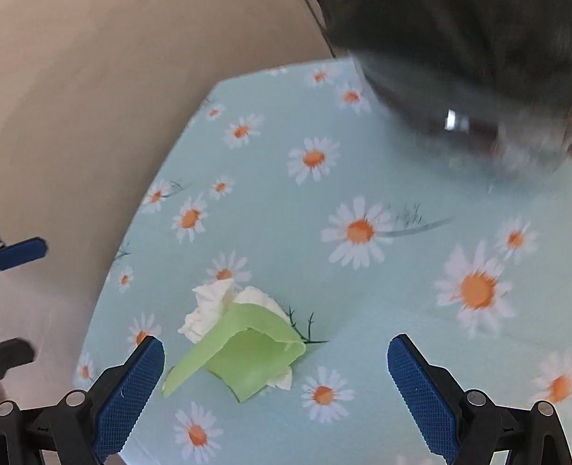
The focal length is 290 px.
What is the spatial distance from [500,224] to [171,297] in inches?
12.71

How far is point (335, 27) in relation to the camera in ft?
0.436

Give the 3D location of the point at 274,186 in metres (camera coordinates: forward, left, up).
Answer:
(0.293, 0.011, 0.047)

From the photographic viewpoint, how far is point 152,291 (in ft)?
1.020

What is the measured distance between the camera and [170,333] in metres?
0.271

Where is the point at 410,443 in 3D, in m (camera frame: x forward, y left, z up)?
(0.140, -0.086, -0.137)

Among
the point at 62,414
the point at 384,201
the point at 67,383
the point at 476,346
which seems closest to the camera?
the point at 62,414

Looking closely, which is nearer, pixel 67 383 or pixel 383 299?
pixel 383 299

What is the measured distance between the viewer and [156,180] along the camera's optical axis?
419mm

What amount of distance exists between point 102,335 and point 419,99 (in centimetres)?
44.6

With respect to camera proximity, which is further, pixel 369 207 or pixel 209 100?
pixel 209 100

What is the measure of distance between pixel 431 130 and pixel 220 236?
0.225 metres

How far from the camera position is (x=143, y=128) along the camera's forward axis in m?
0.420

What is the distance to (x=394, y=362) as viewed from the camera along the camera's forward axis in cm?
10.1

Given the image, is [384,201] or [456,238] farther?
[384,201]

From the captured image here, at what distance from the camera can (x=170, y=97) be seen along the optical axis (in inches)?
17.71

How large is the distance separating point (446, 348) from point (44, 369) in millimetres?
545

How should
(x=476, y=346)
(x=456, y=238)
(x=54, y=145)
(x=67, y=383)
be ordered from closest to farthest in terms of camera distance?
(x=476, y=346) < (x=456, y=238) < (x=54, y=145) < (x=67, y=383)

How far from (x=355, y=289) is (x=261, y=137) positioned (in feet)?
0.734

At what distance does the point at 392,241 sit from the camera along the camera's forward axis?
0.699 feet

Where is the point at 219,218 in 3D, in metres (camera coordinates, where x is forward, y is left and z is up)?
(0.310, 0.073, 0.016)

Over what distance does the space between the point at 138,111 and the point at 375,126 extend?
14.62 inches

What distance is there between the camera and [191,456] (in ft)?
0.643
